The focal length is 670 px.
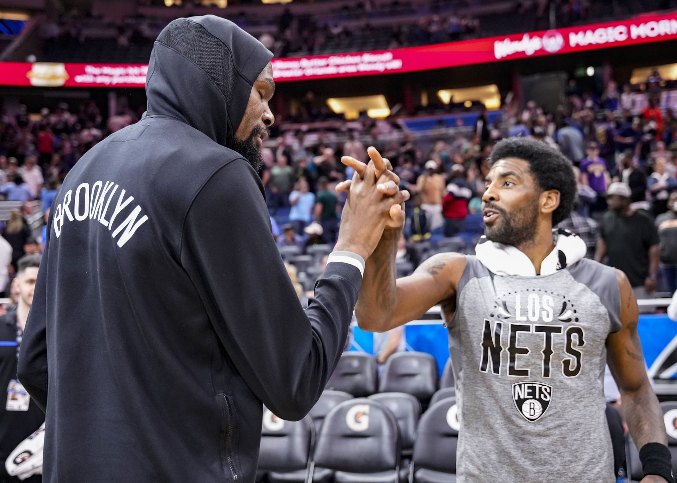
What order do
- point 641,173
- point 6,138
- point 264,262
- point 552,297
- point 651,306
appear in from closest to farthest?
point 264,262, point 552,297, point 651,306, point 641,173, point 6,138

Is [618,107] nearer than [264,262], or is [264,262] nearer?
[264,262]

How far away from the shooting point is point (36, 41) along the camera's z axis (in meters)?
24.2

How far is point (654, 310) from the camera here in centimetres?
561

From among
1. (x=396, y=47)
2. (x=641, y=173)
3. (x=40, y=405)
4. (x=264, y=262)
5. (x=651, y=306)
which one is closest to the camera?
(x=264, y=262)

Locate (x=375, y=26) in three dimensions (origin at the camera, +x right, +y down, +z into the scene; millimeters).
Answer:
(1390, -8126, 25266)

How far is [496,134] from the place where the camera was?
50.1 feet

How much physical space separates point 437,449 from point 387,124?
1584 cm

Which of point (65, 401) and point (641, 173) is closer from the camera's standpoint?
point (65, 401)

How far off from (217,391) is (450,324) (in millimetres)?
1391

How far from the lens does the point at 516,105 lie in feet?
65.7

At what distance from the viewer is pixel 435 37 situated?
22.0 meters

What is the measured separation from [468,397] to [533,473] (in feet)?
1.07

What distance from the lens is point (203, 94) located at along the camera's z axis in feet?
4.63

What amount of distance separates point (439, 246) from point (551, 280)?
6605 mm

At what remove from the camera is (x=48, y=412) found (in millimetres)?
1396

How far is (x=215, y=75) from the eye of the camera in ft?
4.64

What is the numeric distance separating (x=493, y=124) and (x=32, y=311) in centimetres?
1666

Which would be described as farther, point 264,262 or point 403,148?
point 403,148

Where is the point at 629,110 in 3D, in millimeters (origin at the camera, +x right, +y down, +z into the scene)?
(6612, -2991, 15234)

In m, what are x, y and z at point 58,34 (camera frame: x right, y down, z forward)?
(-10.10, -7.47, 24.17)

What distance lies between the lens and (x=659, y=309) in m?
5.78

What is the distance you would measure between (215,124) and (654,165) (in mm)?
10514
